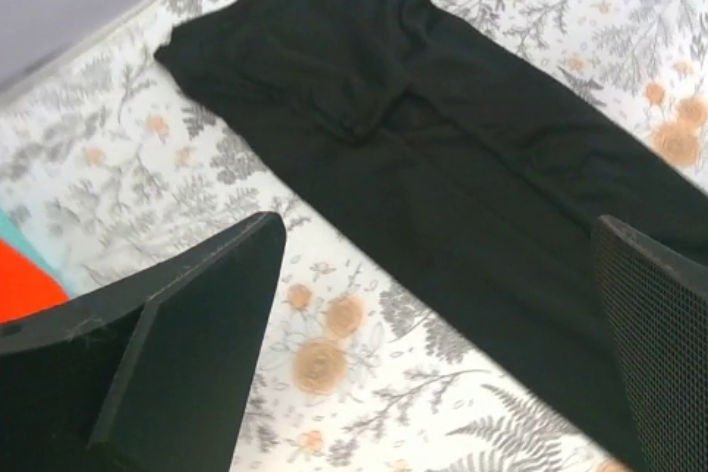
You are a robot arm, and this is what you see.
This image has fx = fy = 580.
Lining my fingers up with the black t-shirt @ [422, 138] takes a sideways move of 0.6 inches to the left.
